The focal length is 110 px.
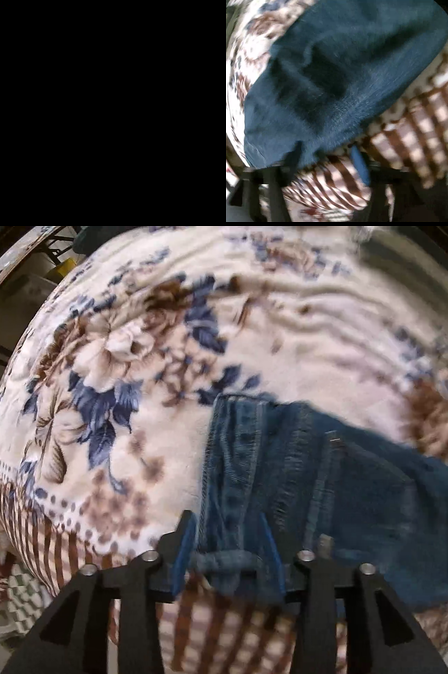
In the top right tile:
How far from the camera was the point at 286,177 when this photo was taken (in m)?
0.062

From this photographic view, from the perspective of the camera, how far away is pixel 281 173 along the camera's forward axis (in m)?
0.063

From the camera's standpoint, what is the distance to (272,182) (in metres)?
0.049

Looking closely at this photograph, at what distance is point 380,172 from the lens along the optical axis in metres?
0.064

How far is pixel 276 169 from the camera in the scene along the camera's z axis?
2.52 inches

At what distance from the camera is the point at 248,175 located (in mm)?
49

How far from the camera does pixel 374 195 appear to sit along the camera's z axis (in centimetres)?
4.6

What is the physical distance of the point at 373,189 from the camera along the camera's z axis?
5.1 cm

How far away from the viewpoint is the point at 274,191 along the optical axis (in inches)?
1.62

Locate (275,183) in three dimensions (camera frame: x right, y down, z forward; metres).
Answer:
(-0.040, 0.049, 0.048)
